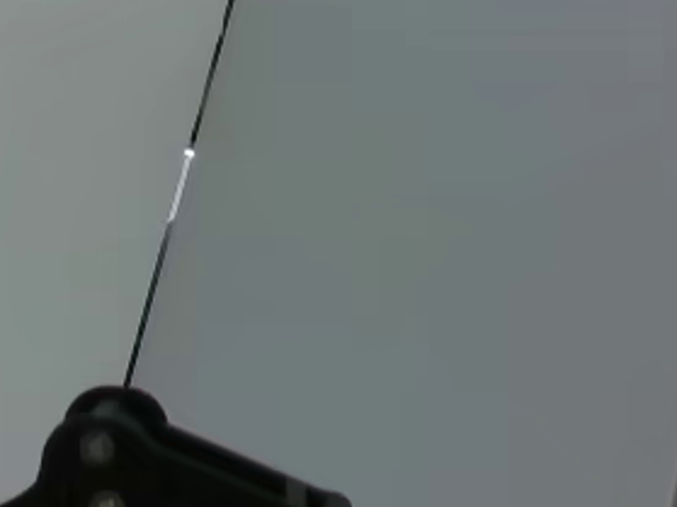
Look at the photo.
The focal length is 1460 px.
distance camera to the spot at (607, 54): 67.9 cm
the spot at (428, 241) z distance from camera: 73.3 cm
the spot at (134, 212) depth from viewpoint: 88.9 cm
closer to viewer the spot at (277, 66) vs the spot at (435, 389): the spot at (435, 389)
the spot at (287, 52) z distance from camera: 86.7 cm
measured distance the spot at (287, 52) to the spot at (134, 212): 13.5 cm
